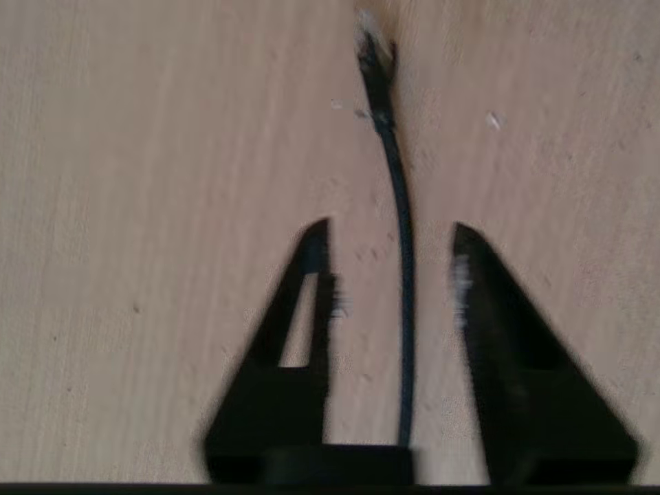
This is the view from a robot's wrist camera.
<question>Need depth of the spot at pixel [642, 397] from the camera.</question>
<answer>About 15.0 cm</answer>
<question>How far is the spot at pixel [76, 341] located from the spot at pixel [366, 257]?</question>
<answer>About 13.8 cm</answer>
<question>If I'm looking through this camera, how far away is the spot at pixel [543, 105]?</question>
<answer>About 14.7 cm</answer>
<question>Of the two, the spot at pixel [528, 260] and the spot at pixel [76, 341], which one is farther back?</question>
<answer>The spot at pixel [76, 341]</answer>
